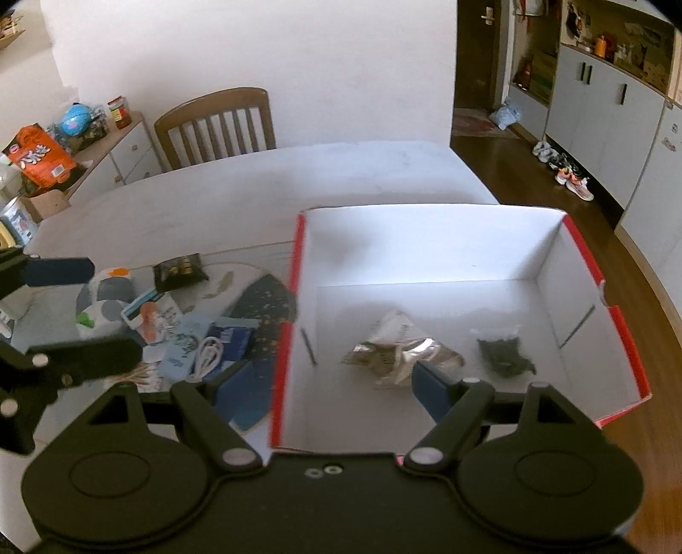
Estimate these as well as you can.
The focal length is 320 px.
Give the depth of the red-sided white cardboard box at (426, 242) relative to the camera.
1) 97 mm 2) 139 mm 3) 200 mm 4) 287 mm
4
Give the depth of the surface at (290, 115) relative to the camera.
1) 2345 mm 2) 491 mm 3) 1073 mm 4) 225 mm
3
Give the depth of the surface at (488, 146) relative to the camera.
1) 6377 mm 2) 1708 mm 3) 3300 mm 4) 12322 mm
2
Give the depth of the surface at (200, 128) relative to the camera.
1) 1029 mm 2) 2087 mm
1
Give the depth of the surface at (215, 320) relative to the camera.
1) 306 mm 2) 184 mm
1
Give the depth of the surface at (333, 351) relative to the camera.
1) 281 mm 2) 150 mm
1
